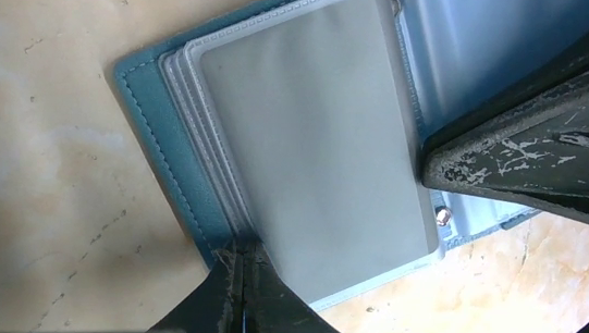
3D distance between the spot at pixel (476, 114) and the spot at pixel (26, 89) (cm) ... 12.3
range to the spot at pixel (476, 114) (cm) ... 14.0
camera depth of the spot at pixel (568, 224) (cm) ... 25.9
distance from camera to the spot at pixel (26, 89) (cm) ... 11.7
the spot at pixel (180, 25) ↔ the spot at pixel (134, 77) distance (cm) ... 2.1
